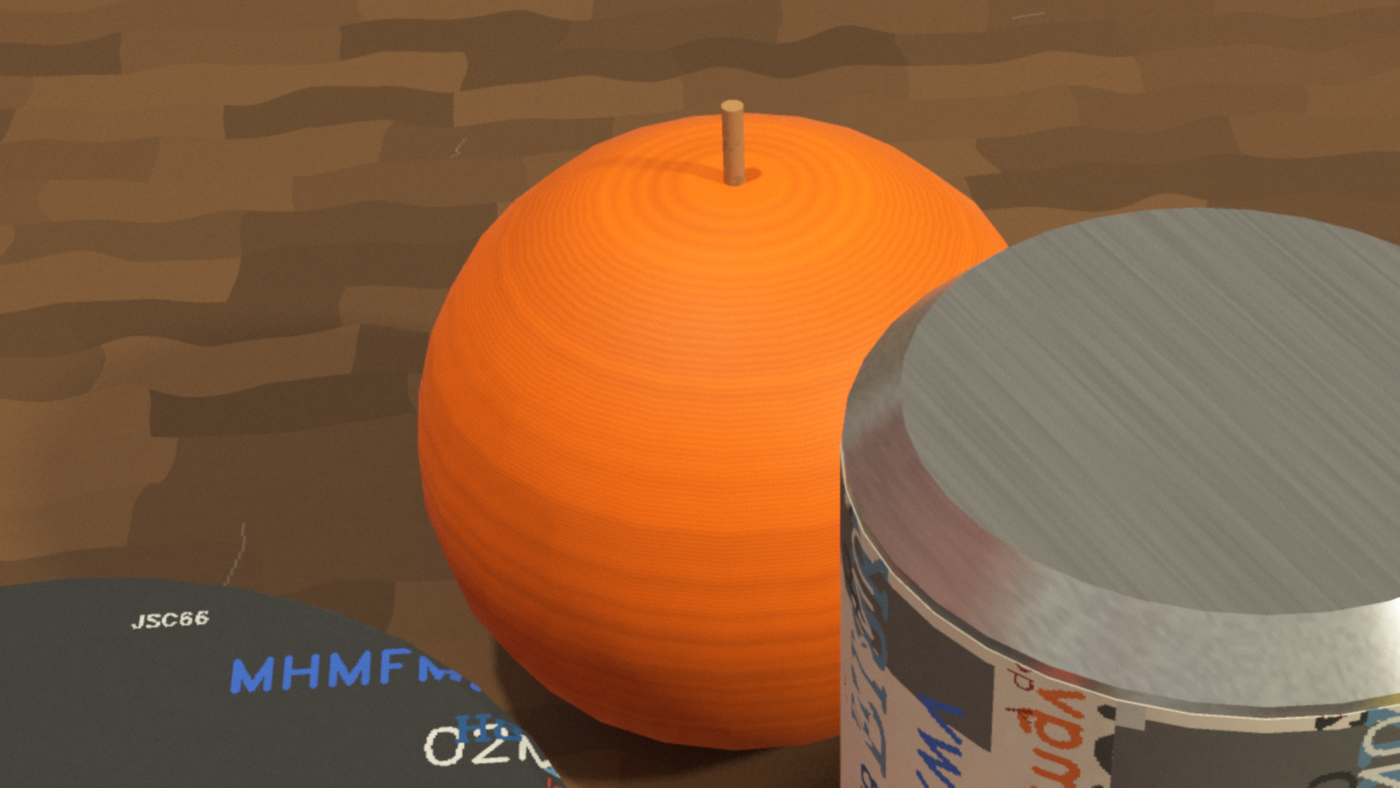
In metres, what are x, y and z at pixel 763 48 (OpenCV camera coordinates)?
(0.011, -0.061, 0.487)

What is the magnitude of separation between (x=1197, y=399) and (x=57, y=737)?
0.085 m

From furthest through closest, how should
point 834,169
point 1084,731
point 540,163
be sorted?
point 540,163
point 834,169
point 1084,731

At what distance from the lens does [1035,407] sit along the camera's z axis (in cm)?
19.0

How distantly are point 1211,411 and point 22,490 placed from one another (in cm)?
24.7

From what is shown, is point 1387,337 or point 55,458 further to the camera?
point 55,458

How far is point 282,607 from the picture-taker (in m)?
0.213

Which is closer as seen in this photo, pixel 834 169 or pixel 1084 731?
pixel 1084 731

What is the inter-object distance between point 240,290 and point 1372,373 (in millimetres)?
271

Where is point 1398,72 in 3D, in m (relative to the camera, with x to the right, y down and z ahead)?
(0.119, -0.055, 0.474)

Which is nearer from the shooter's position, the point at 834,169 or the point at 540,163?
the point at 834,169

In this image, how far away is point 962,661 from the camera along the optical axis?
0.593 ft

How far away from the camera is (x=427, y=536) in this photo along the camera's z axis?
387mm

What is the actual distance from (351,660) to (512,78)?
284 mm

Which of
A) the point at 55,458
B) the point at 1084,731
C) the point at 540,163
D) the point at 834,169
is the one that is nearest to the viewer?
the point at 1084,731

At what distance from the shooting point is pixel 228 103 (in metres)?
0.478

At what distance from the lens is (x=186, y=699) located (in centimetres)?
20.5

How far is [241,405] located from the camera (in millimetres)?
411

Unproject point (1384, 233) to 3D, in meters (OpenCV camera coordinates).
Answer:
(0.108, -0.025, 0.437)

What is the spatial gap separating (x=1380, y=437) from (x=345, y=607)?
0.213m

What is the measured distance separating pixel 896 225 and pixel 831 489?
0.034 metres

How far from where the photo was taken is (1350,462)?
184mm

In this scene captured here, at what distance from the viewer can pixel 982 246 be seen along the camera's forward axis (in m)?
0.327
